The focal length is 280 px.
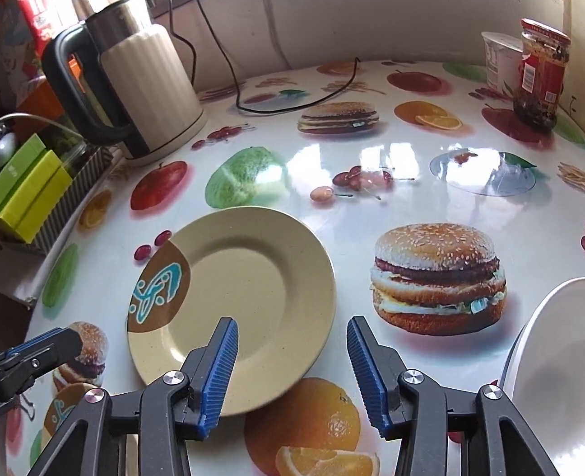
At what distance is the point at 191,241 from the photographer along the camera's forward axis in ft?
0.678

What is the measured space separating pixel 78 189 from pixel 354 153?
0.432 meters

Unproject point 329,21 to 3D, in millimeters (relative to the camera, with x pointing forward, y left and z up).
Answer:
(375, -66, 379)

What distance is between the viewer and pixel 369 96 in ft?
1.050

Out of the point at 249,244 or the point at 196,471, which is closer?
the point at 196,471

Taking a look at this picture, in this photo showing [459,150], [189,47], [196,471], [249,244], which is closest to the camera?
[196,471]

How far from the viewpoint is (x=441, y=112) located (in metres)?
0.270

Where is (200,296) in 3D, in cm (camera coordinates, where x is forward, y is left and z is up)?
(18.3, 6.4, -4.0)

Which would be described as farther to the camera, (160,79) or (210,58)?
(210,58)

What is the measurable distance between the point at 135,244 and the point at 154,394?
0.729ft

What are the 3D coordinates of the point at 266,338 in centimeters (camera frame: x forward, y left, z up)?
(15.5, 1.5, -5.9)

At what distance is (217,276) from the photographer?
0.624 ft

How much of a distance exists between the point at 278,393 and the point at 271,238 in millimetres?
104

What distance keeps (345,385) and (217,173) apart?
0.770 ft

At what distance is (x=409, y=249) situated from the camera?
176 mm

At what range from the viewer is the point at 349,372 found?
139mm

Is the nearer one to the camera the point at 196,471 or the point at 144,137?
the point at 196,471

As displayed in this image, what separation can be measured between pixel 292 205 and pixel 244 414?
0.159 meters

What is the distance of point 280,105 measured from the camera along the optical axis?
1.157 ft

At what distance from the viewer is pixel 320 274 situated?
6.40 inches

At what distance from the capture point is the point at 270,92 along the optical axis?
39.1cm

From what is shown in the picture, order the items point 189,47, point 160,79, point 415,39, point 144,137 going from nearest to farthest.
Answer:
1. point 160,79
2. point 144,137
3. point 415,39
4. point 189,47

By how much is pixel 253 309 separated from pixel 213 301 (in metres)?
0.031
